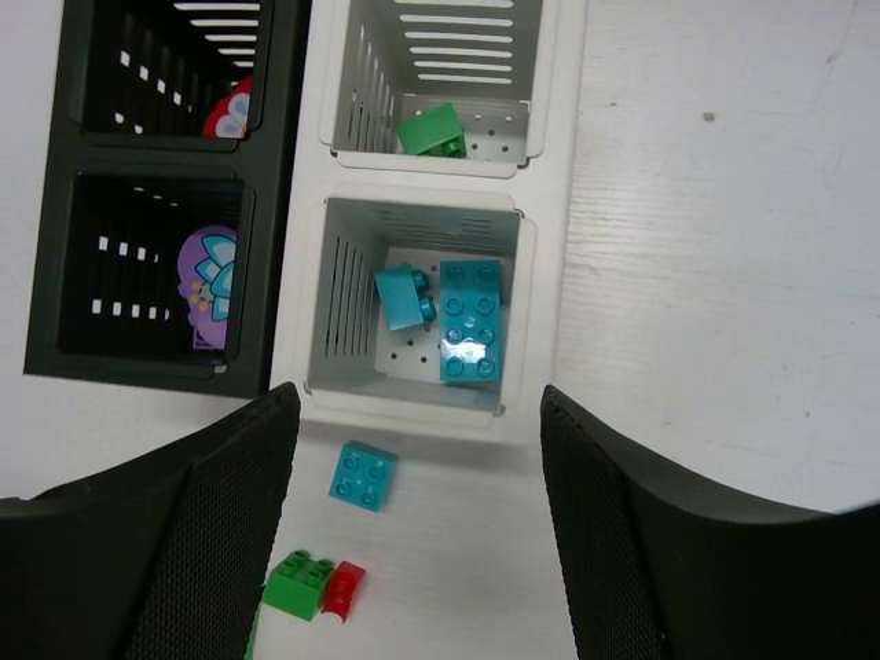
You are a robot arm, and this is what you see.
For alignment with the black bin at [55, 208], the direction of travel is left.
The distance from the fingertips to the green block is 17.8 centimetres.
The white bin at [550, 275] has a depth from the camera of 19.7 centimetres.
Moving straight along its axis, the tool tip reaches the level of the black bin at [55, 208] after 10.0 centimetres.
